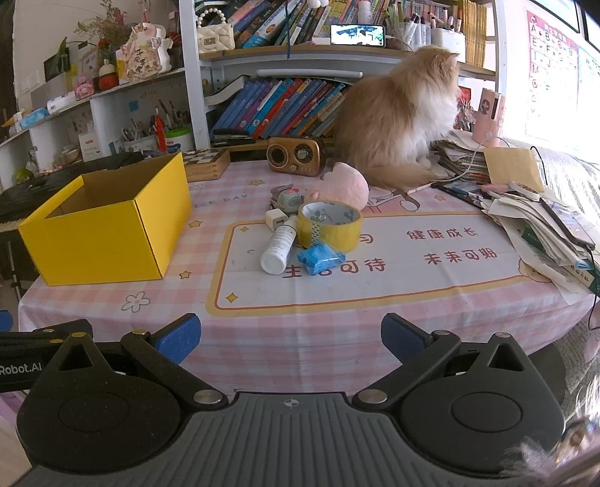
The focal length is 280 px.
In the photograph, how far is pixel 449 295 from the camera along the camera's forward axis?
295 mm

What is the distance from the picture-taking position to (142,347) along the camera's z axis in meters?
0.076

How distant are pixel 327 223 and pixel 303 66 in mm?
620

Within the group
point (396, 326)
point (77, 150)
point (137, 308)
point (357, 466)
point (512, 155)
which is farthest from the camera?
point (77, 150)

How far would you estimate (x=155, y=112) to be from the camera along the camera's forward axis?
913 mm

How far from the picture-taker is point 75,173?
28.58 inches

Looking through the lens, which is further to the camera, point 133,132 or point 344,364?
point 133,132

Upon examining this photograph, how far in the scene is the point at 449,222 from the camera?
43.4 cm

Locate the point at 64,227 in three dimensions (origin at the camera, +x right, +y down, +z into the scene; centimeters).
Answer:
(-29.6, -3.0, 28.2)

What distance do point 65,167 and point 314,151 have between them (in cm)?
93.1

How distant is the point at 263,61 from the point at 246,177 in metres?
0.453

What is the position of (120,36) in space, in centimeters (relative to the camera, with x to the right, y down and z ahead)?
(-57.6, -72.9, 61.5)

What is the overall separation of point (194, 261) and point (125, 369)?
315mm

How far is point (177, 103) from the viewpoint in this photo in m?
0.898

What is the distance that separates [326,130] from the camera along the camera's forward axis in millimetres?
798

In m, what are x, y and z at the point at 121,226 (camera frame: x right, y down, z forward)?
(-0.201, -0.028, 0.295)

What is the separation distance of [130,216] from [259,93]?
2.041ft

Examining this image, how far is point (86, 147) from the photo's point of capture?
0.808m

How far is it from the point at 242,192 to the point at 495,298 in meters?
0.493

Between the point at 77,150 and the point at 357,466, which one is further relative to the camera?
the point at 77,150

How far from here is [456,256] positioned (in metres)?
0.356

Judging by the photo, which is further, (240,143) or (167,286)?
(240,143)

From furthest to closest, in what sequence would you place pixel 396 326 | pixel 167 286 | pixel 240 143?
pixel 240 143, pixel 167 286, pixel 396 326
